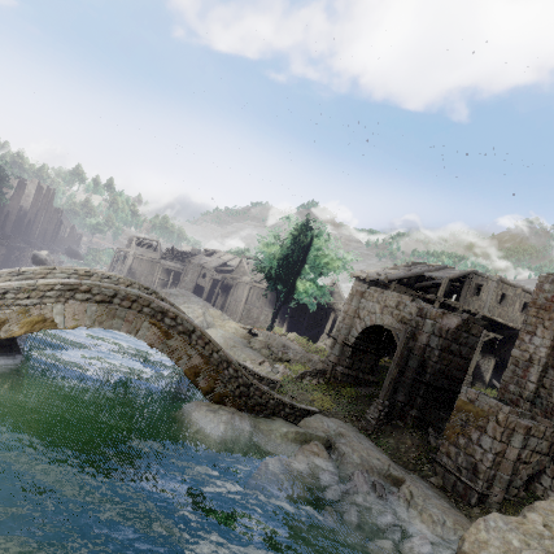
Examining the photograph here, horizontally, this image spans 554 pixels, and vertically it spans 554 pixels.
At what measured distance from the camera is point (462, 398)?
55.7 feet

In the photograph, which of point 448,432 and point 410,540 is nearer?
point 410,540

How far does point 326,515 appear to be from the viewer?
13189mm

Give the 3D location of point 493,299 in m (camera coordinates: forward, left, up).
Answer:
(32.69, -15.84, -1.70)

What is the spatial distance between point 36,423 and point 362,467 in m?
12.1

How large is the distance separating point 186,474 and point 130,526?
3.34 metres

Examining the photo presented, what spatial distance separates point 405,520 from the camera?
13759 millimetres

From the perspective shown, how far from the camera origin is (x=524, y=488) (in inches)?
634

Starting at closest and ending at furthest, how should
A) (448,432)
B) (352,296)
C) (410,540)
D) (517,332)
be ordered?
(410,540), (448,432), (352,296), (517,332)

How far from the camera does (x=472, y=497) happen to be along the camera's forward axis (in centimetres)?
1531

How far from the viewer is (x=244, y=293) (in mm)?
50084

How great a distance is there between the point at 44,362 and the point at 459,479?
18344mm

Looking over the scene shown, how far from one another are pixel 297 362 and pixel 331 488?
51.9 ft

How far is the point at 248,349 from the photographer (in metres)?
30.3

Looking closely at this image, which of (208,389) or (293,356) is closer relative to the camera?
(208,389)

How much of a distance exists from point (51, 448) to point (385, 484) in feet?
38.9

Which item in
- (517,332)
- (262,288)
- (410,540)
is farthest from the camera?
(262,288)

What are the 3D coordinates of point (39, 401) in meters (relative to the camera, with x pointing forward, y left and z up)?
(14.80, 9.00, -4.73)

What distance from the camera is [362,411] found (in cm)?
2150

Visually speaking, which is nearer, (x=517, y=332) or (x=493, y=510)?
(x=493, y=510)

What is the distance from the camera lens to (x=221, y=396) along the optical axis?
1763cm

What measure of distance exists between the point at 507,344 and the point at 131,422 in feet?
101

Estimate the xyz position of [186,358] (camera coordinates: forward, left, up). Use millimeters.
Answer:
(16650, 3778, -3372)
